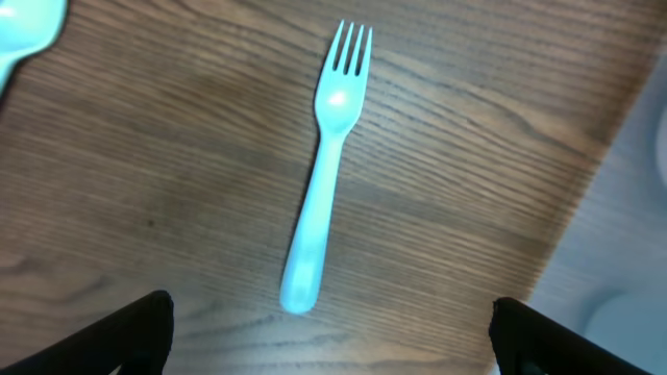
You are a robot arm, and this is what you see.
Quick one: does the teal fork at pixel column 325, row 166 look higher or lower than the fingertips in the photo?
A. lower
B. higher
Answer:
B. higher
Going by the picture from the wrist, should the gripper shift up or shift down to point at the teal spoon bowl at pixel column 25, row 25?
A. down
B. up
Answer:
B. up
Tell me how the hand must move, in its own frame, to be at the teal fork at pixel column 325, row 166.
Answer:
0.4 cm to the left, then 0.4 cm up, then 9.6 cm forward
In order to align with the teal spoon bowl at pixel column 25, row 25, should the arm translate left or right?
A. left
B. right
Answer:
A. left
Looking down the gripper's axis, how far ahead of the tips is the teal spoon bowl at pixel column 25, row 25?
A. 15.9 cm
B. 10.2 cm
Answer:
B. 10.2 cm
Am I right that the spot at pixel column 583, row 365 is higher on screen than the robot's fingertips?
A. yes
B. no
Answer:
B. no
